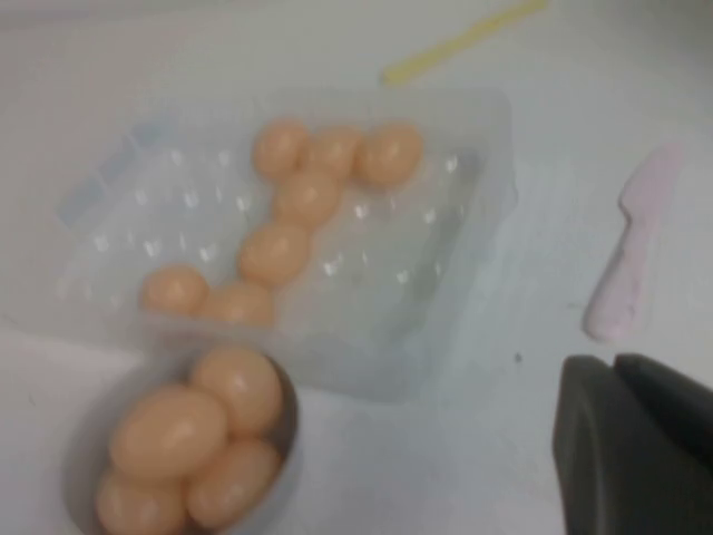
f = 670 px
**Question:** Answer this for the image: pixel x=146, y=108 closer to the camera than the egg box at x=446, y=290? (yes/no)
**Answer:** no

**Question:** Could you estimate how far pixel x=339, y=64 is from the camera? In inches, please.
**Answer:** around 25.5 inches

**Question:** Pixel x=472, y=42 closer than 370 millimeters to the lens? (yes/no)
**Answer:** no

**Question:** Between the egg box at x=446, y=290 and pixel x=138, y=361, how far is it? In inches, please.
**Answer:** around 8.0 inches

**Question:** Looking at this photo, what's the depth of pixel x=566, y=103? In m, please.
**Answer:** around 0.508 meters

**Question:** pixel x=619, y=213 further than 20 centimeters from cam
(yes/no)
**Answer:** yes

